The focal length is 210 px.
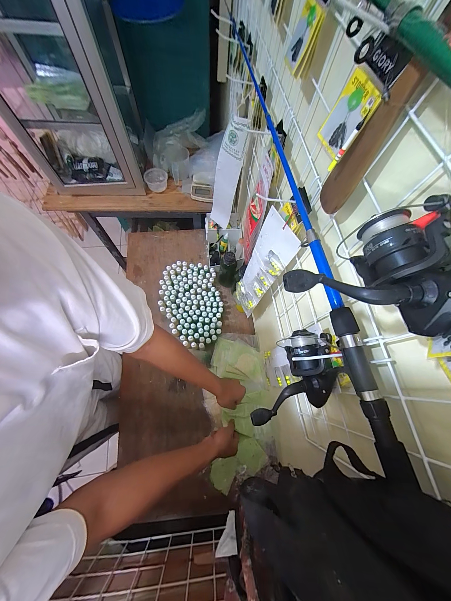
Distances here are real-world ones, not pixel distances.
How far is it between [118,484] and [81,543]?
0.313 ft

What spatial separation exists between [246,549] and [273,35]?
794 mm

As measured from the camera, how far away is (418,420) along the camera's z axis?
0.203m

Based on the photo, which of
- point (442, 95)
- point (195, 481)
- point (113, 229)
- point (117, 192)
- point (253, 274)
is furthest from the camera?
point (113, 229)

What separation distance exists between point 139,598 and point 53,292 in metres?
0.632

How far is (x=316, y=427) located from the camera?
16.16 inches

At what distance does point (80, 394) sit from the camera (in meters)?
0.379

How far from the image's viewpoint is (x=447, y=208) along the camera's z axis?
0.491 ft

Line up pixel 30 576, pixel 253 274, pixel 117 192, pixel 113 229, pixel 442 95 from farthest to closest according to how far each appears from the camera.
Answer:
pixel 113 229, pixel 117 192, pixel 253 274, pixel 30 576, pixel 442 95

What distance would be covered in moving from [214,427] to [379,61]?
31.49 inches

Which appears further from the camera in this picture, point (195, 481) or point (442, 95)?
point (195, 481)

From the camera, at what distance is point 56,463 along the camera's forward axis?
1.053ft

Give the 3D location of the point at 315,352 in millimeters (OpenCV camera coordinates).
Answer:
(127, 74, 293)

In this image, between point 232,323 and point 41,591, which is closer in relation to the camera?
point 41,591

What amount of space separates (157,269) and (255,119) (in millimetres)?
580

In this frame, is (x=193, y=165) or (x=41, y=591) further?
(x=193, y=165)

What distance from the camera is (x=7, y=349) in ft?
0.697

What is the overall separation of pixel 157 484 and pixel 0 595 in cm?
23.4

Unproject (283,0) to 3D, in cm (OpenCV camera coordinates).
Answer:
(8.5, -44.0, 30.3)

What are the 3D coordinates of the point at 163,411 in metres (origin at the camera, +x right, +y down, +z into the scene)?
(-0.211, 0.374, 0.698)

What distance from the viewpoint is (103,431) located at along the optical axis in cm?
62.6

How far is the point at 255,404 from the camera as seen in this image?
0.683m

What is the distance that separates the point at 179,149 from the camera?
0.913 m
